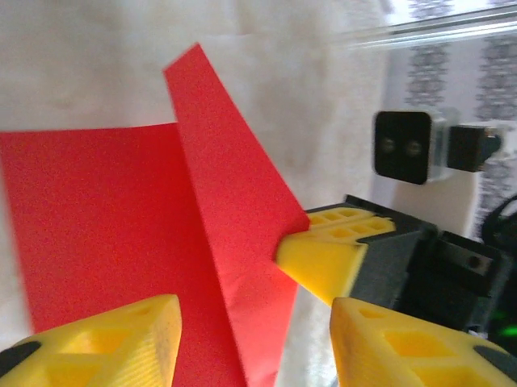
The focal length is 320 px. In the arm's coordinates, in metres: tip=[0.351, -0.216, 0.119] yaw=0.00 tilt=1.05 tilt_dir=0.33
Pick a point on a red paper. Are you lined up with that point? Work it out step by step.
Red paper: at (121, 234)
Spot straight below the gripper: (63, 249)
Gap right in the picture ≈ 0.029 m
Gap up in the picture ≈ 0.000 m
Picture right, in the arm's axes = (cos(yaw), sin(yaw)) = (cos(0.00), sin(0.00)) = (1.000, 0.000)
Picture up, in the arm's axes = (-sin(yaw), cos(yaw)) = (0.000, 1.000)
Move = gap right × picture right + gap up × picture up = 0.029 × (1.000, 0.000) + 0.000 × (0.000, 1.000) = (0.029, 0.000) m
Target = tip + move = (0.351, -0.216) + (0.029, 0.000) = (0.380, -0.216) m
Distance to move = √(0.029² + 0.000²) = 0.029 m
Lined up (within 0.02 m)? 0.029 ≥ 0.02, so no
